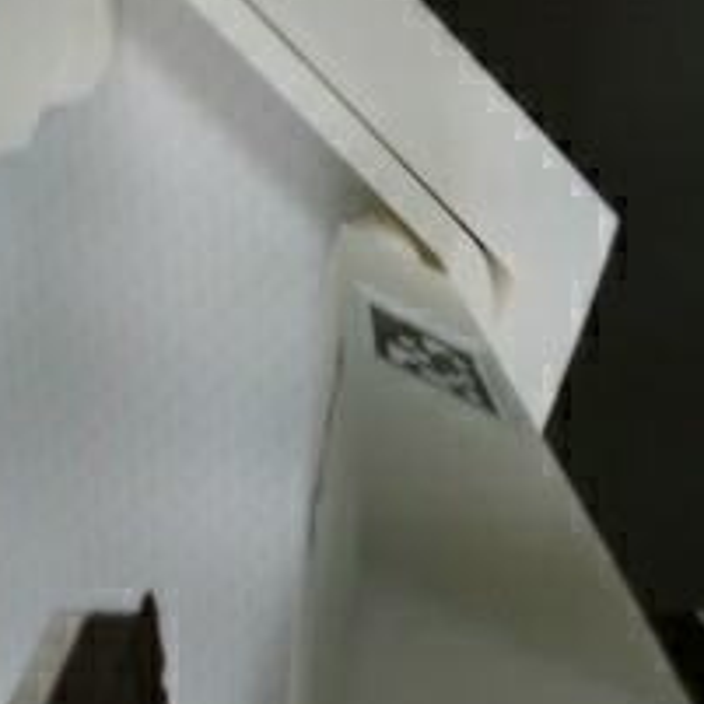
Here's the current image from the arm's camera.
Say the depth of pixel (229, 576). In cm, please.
19 centimeters
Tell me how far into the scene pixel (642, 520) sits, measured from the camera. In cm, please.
19 centimeters
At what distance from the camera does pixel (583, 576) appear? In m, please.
0.06 meters
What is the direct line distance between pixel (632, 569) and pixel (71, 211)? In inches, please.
8 inches
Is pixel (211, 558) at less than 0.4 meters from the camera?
yes
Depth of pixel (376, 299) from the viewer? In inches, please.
4 inches
